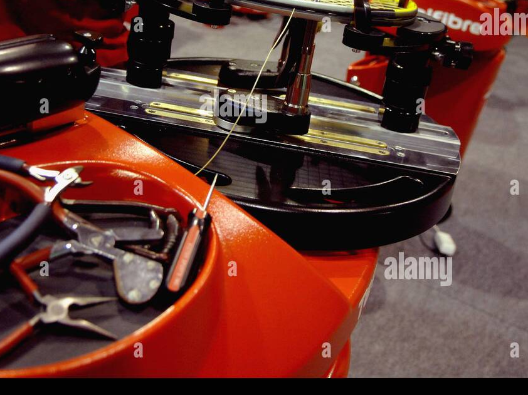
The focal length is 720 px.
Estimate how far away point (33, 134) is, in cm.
82.6
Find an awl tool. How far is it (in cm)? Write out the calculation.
Pixel: (190, 244)
Endpoints: (172, 291), (217, 174)
Apparent span = √((217 − 172)² + (291 − 174)²) = 125 px
Real span ≈ 11.9 cm
Distance = focal length × real span / apparent span = 720 × 11.9 / 125 = 68.5 cm
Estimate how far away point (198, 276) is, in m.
0.678
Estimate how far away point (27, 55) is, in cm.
74.0
